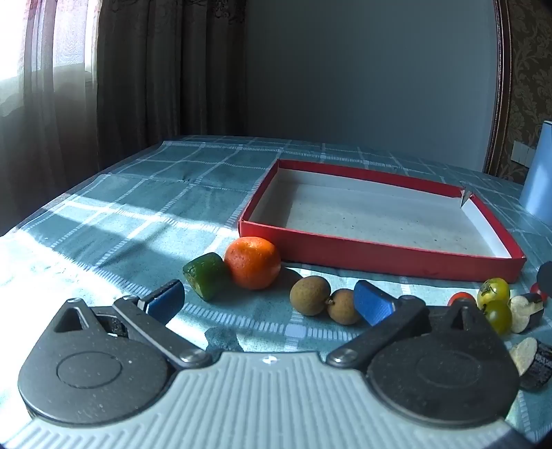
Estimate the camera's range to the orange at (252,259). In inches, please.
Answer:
About 7.3 inches.
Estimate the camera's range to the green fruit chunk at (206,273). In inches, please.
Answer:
About 6.9 inches.
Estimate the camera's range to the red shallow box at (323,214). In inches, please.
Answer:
About 11.8 inches.
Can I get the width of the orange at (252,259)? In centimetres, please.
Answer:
3.9 centimetres
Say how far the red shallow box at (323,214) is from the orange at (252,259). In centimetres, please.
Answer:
That's roughly 14.2 centimetres.
